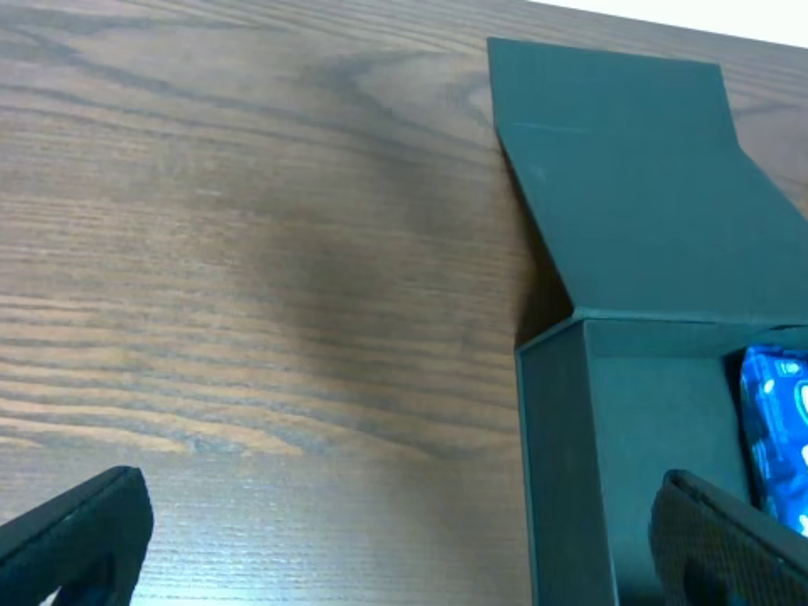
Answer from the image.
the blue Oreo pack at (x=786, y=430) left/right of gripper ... Right
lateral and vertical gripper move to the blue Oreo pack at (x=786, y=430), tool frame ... Right by 22.7 cm, then down by 13.2 cm
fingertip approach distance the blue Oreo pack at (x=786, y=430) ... 18.0 cm
